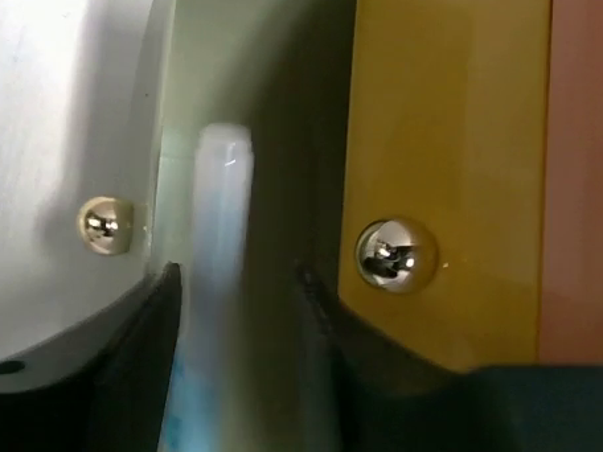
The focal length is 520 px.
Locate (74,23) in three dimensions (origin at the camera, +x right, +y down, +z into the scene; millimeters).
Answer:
(-107, -96, 235)

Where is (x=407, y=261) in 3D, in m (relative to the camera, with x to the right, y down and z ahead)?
(0.028, 0.009, 0.142)

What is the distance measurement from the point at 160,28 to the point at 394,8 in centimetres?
7.9

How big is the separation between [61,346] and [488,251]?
9.9 centimetres

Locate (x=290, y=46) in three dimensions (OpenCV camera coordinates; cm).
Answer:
(-0.4, -6.3, 18.2)

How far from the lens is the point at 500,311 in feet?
0.42

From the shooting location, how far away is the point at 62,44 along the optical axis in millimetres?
232

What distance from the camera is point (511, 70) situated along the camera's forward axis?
131mm

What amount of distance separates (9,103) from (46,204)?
48 millimetres

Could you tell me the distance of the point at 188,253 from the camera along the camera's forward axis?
168 mm

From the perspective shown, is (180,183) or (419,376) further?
(180,183)

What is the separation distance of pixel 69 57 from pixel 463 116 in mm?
184

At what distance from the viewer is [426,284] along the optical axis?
0.479 ft

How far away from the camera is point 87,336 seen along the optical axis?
0.288 ft

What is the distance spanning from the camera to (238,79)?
0.17 m

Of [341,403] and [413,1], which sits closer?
[341,403]

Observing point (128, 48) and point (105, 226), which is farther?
point (128, 48)

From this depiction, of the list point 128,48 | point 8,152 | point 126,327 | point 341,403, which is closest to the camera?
point 341,403

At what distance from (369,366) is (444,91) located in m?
0.10

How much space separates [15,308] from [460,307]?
18.9cm

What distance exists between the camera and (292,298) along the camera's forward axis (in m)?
0.18

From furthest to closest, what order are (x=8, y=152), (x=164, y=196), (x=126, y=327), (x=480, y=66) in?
(x=8, y=152) > (x=164, y=196) > (x=480, y=66) > (x=126, y=327)

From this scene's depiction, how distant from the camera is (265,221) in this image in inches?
6.89
